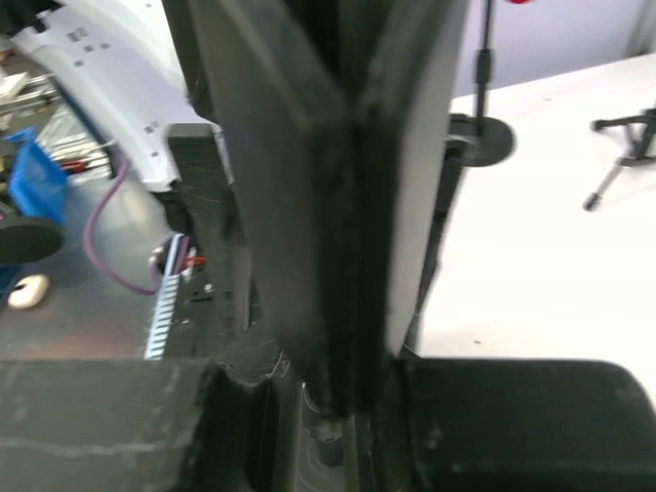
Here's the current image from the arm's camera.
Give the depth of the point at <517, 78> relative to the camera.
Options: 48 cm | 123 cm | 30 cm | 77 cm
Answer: 77 cm
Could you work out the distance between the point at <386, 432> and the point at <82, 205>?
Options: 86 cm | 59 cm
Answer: 86 cm
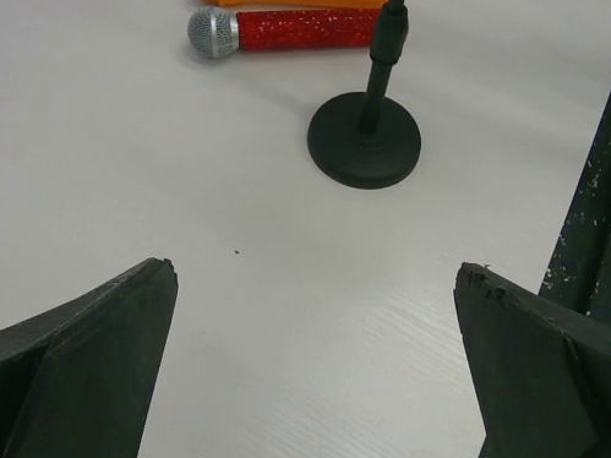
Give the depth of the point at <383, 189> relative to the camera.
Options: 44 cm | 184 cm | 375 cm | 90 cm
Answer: 44 cm
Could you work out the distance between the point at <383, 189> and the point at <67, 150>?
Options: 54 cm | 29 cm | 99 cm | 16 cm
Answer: 29 cm
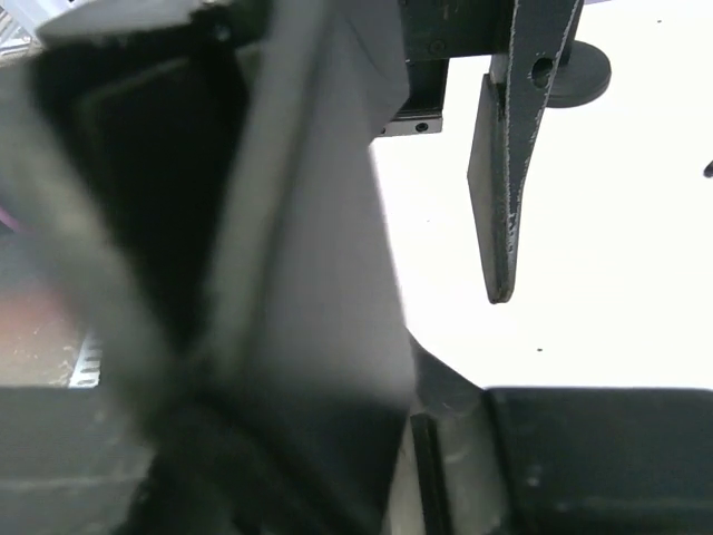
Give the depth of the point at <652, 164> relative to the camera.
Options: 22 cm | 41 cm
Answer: 41 cm
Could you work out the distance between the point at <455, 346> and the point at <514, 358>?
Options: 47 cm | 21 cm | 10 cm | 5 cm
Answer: 5 cm
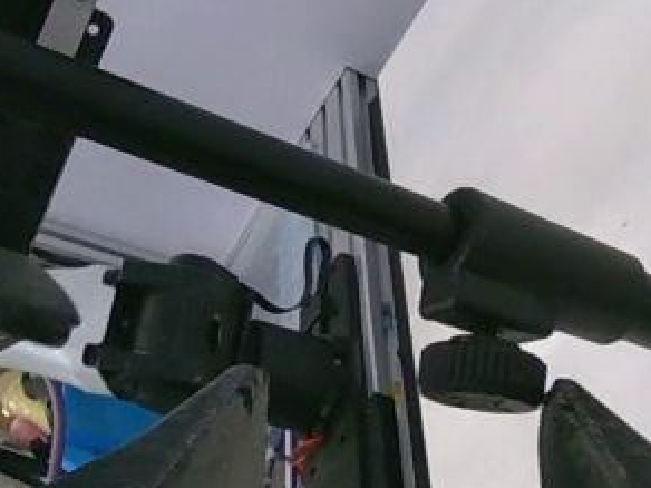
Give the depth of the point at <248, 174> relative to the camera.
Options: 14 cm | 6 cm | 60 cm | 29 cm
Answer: 14 cm
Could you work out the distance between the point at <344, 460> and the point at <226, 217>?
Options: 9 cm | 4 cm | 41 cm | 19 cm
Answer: 41 cm
